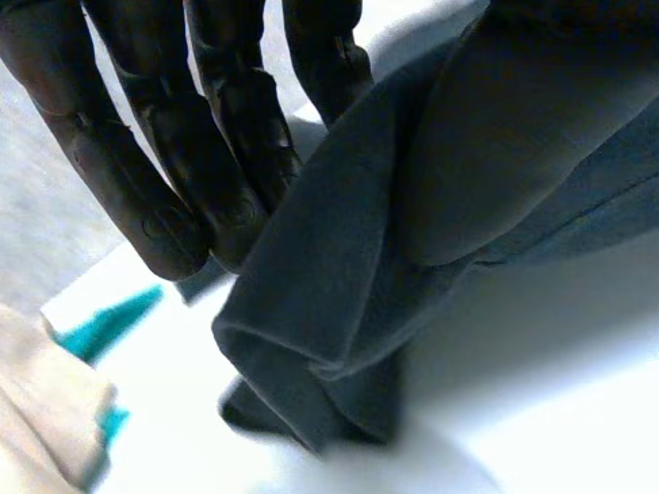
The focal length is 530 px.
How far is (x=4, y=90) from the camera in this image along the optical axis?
52.7 cm

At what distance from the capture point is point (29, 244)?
0.561 m

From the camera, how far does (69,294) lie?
57.0 cm

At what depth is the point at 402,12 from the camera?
769 mm

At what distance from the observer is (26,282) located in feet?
1.856

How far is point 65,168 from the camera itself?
0.568 metres

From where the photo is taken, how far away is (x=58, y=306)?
556 millimetres
